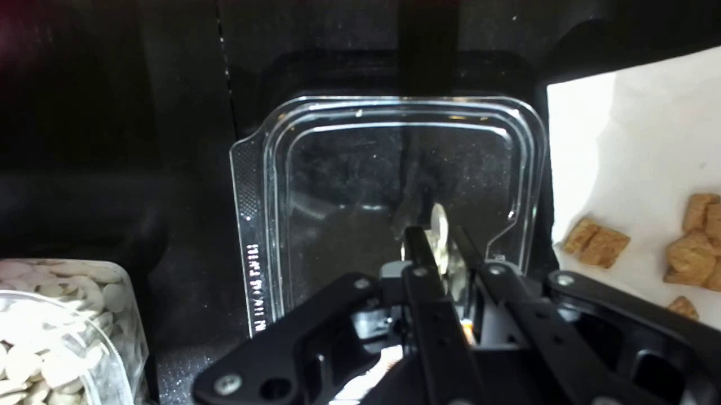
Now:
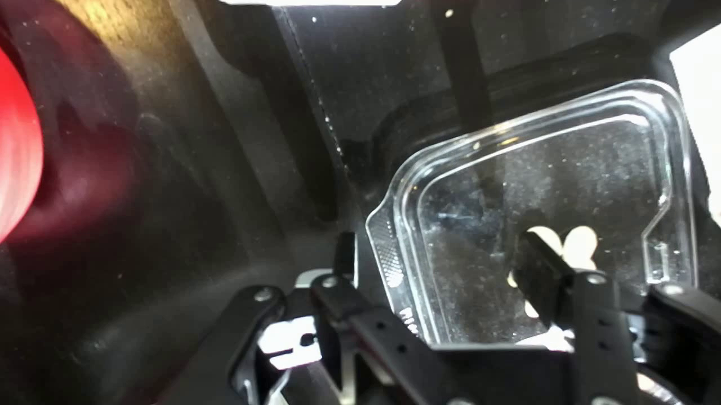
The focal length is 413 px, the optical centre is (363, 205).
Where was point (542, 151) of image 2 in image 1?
[416, 136]
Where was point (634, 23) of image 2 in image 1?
[524, 47]
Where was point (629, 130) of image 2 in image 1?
[497, 143]
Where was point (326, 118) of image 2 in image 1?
[222, 38]
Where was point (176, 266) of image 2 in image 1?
[35, 134]
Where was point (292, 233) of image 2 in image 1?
[162, 138]
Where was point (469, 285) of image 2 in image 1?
[321, 241]
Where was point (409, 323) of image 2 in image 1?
[252, 258]
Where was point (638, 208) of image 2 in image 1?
[489, 217]
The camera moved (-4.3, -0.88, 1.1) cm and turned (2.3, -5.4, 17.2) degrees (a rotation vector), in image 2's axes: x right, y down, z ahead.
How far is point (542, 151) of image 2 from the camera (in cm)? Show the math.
In image 1: (416, 136)
Lens distortion: small
Without the rotation = (416, 136) rotated by (-2.3, 5.4, -17.2) degrees = (434, 133)
Parallax in x = 434 - 542 = -108 px
Pixels from centre = 434 - 363 = 71 px
Depth = (focal length · move right - pixels from centre · move ahead) / parallax = (413 · (-4.3) - 71 · 1.1) / (-108) = (-1775.9 - 78.1) / (-108) = -1854 / (-108) = 17.2 cm
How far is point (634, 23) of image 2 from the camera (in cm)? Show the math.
In image 1: (524, 47)
Lens distortion: small
Without the rotation = (524, 47) rotated by (-2.3, 5.4, -17.2) degrees = (513, 13)
Parallax in x = 513 - 634 = -121 px
Pixels from centre = 513 - 363 = 150 px
Depth = (focal length · move right - pixels from centre · move ahead) / parallax = (413 · (-4.3) - 150 · 1.1) / (-121) = (-1775.9 - 165) / (-121) = -1940.9 / (-121) = 16.0 cm
